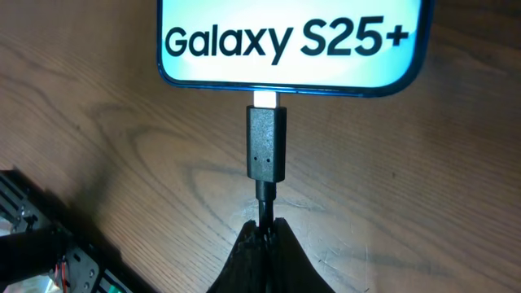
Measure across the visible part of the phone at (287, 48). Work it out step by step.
Real size: about 7.9 cm
Opposite edges: (157, 48), (426, 48)
Apparent size = 426 - 157 = 269 px
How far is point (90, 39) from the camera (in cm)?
44.0
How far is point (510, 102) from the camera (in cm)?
22.5
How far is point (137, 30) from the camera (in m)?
0.400
